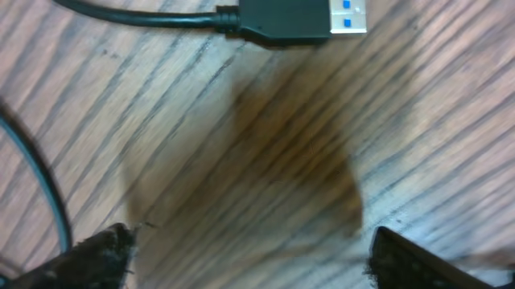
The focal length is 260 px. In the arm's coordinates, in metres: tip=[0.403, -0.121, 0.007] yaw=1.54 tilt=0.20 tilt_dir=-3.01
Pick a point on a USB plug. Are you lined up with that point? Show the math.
USB plug: pixel (302, 16)
Where the gripper would land: (255, 218)
Offset right in the image ≈ 0.015 m
Offset up in the image ≈ 0.076 m
Image right, in the arm's axes = (cos(yaw), sin(yaw)) = (cos(1.54), sin(1.54)) = (0.031, 1.000)
Image up, in the arm's axes = (-sin(yaw), cos(yaw)) = (-1.000, 0.031)
Move = offset right * image right + offset up * image up = 0.015 * (0.031, 1.000) + 0.076 * (-1.000, 0.031) = (-0.076, 0.017) m
Goal = tip + move = (0.403, -0.121) + (-0.076, 0.017) = (0.327, -0.104) m
Distance to move = sqrt((-0.076)^2 + 0.017^2) = 0.078 m
Lined up (within 0.02 m)? 0.078 >= 0.02, so no
